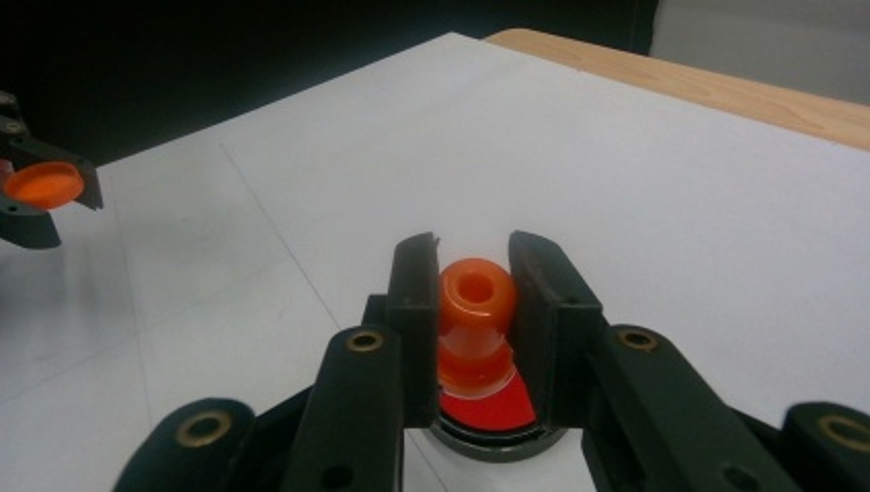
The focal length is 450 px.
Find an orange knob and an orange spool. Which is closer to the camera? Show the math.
Orange knob: at (479, 292), depth: about 9.7 cm
Orange spool: at (46, 185), depth: about 19.5 cm
Depths: 9.7 < 19.5
Closer to the camera: orange knob
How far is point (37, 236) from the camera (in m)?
0.19
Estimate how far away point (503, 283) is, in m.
0.09
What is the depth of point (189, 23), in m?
0.45
